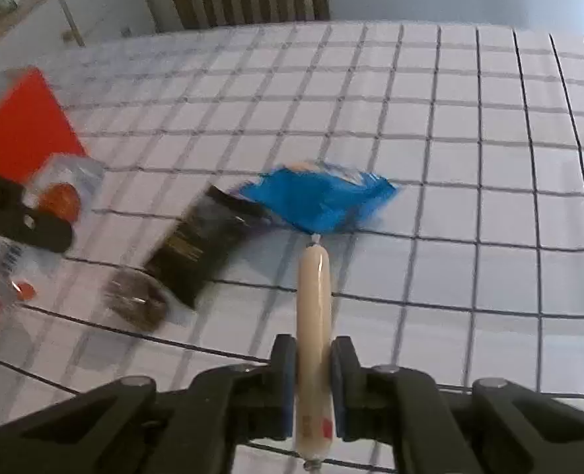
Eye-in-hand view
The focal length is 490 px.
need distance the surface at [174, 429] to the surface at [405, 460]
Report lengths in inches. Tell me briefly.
Roughly 1.4 inches.

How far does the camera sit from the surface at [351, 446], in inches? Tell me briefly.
Roughly 8.6 inches.

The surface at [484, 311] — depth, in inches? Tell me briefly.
Roughly 9.8 inches from the viewpoint.

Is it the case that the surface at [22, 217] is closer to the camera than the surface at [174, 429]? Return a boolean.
False

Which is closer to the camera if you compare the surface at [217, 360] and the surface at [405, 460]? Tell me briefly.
the surface at [405, 460]

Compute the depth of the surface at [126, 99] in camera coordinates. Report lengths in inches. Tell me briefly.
Looks like 18.4 inches.

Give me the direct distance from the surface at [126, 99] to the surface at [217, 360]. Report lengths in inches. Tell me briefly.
Around 12.5 inches.

